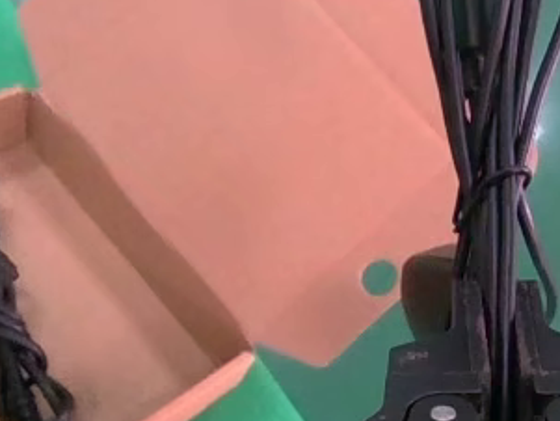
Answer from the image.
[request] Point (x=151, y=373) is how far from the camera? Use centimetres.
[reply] Approximately 55.4 centimetres.
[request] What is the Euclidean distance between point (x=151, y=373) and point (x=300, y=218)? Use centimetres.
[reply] Approximately 14.3 centimetres.
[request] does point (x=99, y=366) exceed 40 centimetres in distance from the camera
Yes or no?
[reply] Yes.
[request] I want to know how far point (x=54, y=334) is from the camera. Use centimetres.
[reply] Approximately 55.6 centimetres.
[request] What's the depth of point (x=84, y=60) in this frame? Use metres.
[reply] Approximately 0.573 metres.
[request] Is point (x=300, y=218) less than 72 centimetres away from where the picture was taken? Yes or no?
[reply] Yes.
